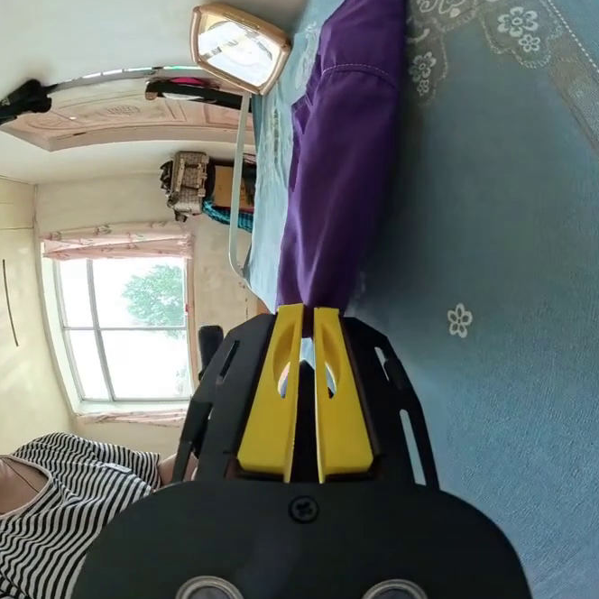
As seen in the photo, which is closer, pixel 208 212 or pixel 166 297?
pixel 208 212

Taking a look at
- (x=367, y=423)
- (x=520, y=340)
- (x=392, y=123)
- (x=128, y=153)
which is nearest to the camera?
(x=367, y=423)

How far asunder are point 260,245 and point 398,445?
0.78 meters

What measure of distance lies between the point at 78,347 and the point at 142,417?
1.30m

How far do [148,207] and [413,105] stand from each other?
9.646 ft

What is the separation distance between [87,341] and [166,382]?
1258 mm

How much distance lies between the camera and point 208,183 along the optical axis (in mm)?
1960

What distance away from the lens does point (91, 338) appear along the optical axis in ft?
8.77

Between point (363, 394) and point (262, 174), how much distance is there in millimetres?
891

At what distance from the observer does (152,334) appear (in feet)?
9.62

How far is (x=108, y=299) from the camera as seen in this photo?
2.64 m

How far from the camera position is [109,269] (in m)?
2.55

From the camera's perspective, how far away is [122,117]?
1132 millimetres

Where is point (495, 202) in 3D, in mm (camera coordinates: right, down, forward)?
(113, -58, 114)

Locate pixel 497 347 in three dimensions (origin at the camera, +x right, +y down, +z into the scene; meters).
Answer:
(0.111, 0.026, 0.114)

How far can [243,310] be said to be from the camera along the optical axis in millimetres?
3018

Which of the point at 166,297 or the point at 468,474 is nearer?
the point at 468,474

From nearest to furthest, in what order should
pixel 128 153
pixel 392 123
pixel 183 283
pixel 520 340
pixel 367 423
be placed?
pixel 367 423 → pixel 520 340 → pixel 392 123 → pixel 128 153 → pixel 183 283

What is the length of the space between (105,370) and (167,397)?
96.4 centimetres

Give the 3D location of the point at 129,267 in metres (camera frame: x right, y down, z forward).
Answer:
(-2.015, -0.398, 2.607)

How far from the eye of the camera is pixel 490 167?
4.47 inches

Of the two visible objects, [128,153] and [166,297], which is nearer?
[128,153]

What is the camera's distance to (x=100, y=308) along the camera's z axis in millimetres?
2635
